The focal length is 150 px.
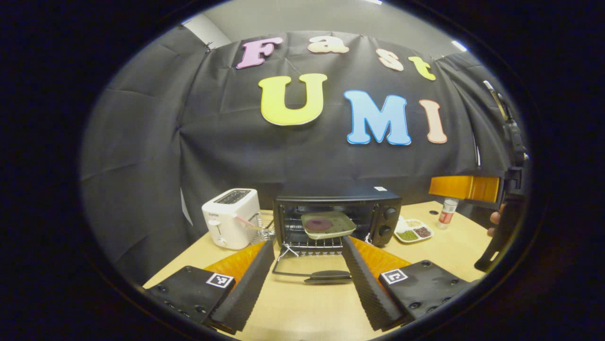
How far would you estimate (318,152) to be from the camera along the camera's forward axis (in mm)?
692

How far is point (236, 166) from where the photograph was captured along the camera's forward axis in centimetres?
71.0

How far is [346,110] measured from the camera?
2.158 feet

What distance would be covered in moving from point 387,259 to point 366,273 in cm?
2.8

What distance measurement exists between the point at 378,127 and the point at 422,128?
316mm

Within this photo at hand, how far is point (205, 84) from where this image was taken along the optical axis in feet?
2.123

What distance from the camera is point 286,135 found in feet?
2.238

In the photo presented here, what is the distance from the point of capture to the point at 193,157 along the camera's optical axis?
0.687 meters

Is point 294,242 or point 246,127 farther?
point 246,127

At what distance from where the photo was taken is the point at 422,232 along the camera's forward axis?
1.298 ft

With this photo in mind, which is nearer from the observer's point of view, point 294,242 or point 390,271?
point 390,271

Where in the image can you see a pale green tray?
[328,224]

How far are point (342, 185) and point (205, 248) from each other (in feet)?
1.827

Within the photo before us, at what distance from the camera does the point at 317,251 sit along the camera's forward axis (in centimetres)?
41.0

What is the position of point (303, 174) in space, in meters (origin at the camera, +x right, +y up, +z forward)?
(0.001, -0.001, 0.710)

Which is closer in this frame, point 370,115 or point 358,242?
point 358,242

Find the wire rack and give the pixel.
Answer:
[314, 245]

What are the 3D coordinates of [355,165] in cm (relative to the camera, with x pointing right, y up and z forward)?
(25.0, 4.5, 69.2)

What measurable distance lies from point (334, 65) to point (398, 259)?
37.19 inches
